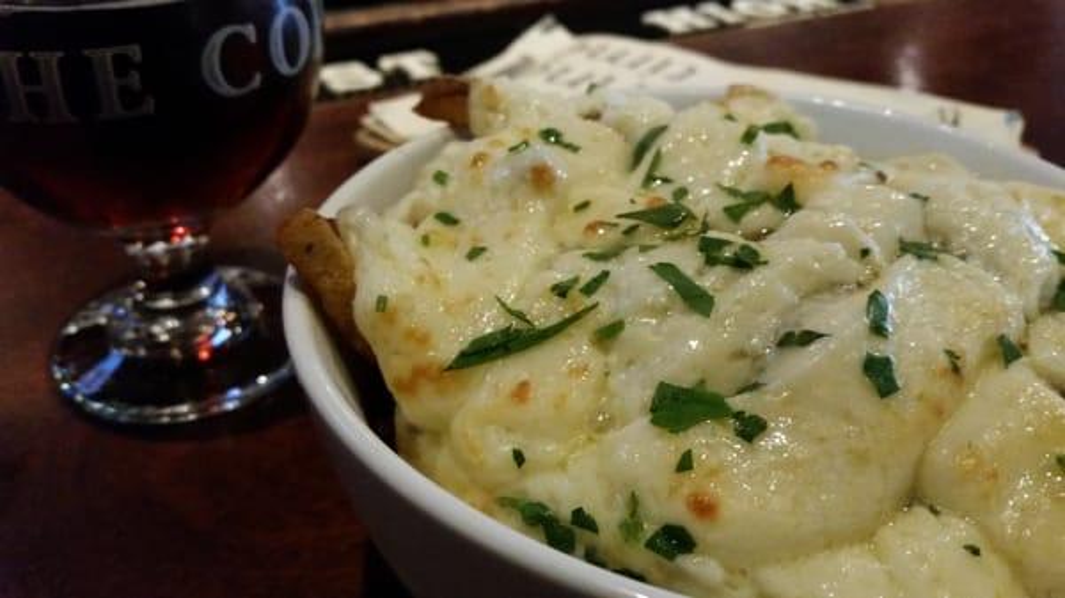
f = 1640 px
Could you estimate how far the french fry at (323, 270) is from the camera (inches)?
The french fry at (323, 270) sits about 12.6 inches away.
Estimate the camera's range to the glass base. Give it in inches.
Depth: 16.2 inches.
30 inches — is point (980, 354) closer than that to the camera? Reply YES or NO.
YES
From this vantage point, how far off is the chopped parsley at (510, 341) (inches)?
Roughly 11.8 inches from the viewpoint.
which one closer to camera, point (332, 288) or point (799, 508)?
Point (799, 508).
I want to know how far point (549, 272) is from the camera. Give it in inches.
The depth is 12.3 inches.
